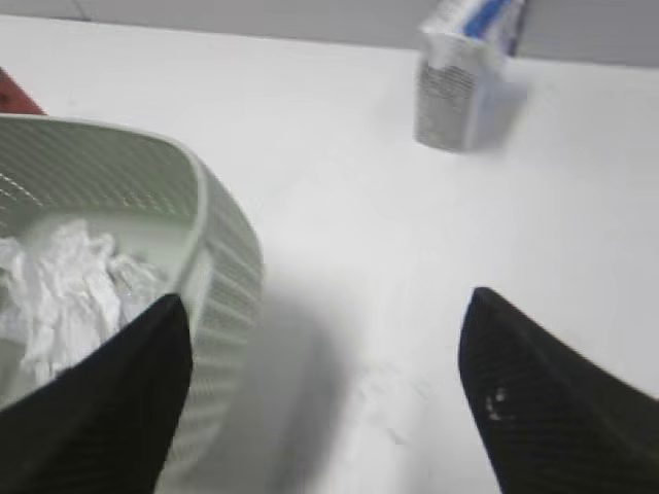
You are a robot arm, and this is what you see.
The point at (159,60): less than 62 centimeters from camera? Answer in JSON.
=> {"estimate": true}
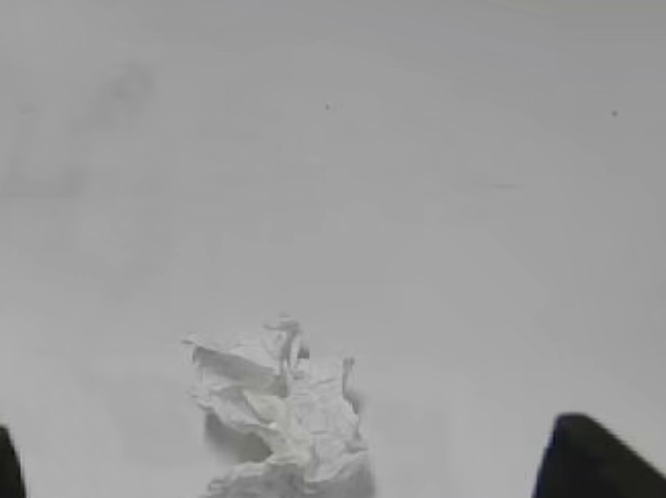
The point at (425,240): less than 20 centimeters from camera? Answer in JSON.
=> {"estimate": false}
